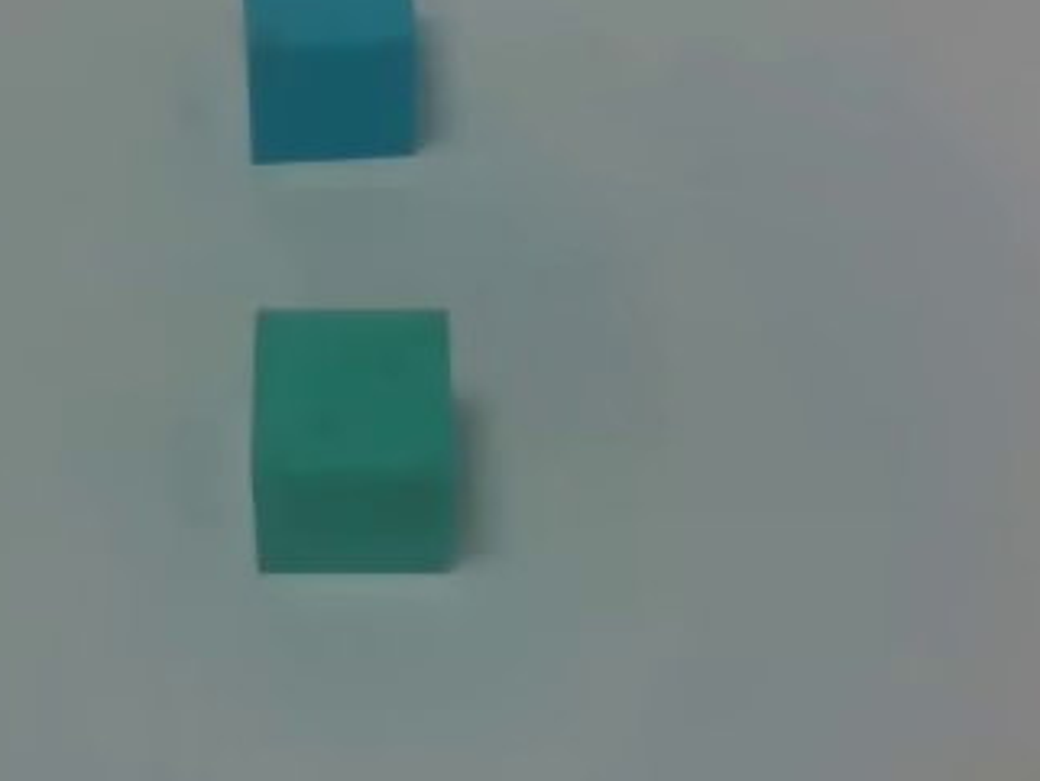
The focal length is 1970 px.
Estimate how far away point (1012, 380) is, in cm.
44.4
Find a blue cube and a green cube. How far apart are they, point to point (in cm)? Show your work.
Blue cube: pixel (332, 40), depth ~ 45.6 cm
Green cube: pixel (358, 442), depth ~ 38.9 cm
Gap in the image plane ~ 9.2 cm
Depth gap = 45.6 - 38.9 = 6.7 cm
Straight-line distance = sqrt(gap in the image plane**2 + depth gap**2) = sqrt(9.2**2 + 6.7**2) = 11.4 cm
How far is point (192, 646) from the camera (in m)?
0.40
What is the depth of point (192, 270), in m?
0.47
